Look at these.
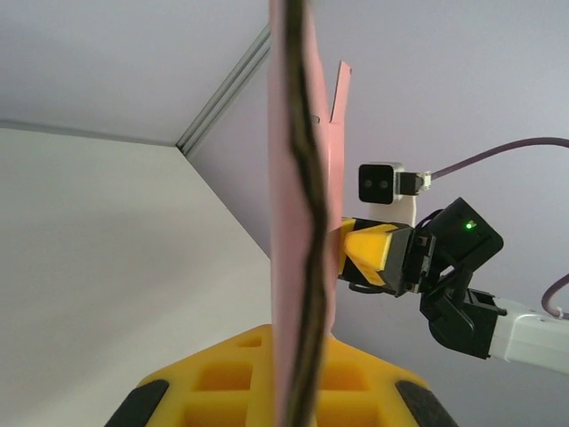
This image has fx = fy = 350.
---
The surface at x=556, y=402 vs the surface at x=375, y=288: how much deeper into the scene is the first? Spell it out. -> twelve inches
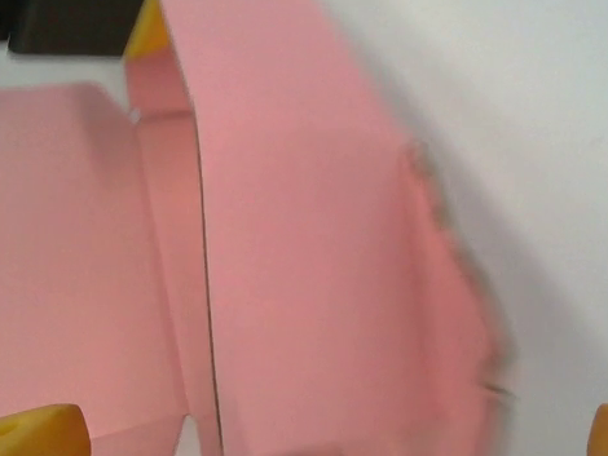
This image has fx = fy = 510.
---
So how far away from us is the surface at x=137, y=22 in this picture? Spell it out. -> seven inches
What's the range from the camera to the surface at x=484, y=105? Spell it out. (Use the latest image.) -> thirteen inches
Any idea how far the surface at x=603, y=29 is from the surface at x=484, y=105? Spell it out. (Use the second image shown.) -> six inches
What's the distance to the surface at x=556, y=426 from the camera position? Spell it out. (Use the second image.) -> nine inches
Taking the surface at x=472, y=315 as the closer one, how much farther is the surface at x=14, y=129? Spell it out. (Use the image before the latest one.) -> five inches
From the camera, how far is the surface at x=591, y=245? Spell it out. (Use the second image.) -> eleven inches
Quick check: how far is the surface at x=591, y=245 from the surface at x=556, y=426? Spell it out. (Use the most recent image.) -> four inches
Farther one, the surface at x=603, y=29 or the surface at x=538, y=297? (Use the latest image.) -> the surface at x=603, y=29
